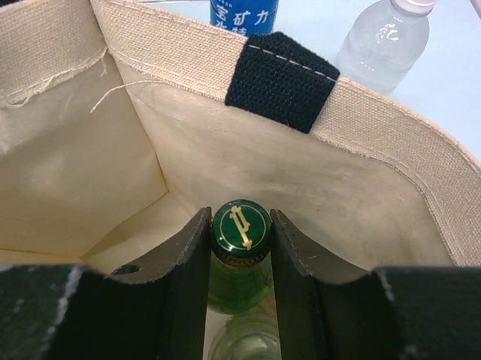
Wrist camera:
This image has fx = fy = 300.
Prompt: How wide is the green cap from the gripper's point of view? Measure in centimeters.
Response: 2.3 cm.

Prompt: How far back from the lens is the green cap? Measure in centimeters.
Response: 11.8 cm.

Prompt: Compute the norm of the vector from the bottle at (386,40) to the green cap at (241,223). Measure in centimeters.
Response: 21.1 cm.

